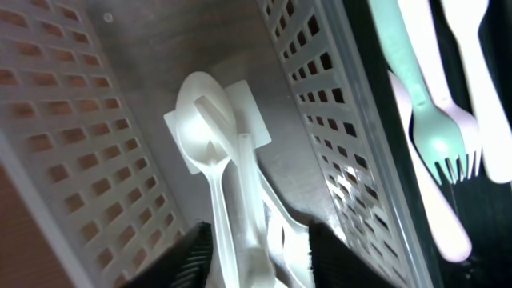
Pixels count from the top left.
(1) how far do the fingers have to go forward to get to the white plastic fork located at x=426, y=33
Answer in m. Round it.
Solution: In the gripper's forward direction, the gap from the tips to the white plastic fork located at x=426, y=33 measures 0.10m.
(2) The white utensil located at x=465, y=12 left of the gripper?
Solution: no
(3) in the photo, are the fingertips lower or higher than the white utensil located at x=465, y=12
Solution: In the photo, the fingertips appear lower than the white utensil located at x=465, y=12.
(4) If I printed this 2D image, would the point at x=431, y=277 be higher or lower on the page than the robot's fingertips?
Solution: The point at x=431, y=277 is lower in the 2D image.
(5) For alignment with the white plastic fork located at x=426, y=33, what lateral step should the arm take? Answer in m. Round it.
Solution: To line the gripper up with the white plastic fork located at x=426, y=33, it needs to move 0.10m right.
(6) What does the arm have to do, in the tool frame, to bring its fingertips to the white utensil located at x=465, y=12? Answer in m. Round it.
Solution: In the end effector's frame, the offset from the fingertips to the white utensil located at x=465, y=12 is 0.13m right, 0.08m up and 0.10m forward.
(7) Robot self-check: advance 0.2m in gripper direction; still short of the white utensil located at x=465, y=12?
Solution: no
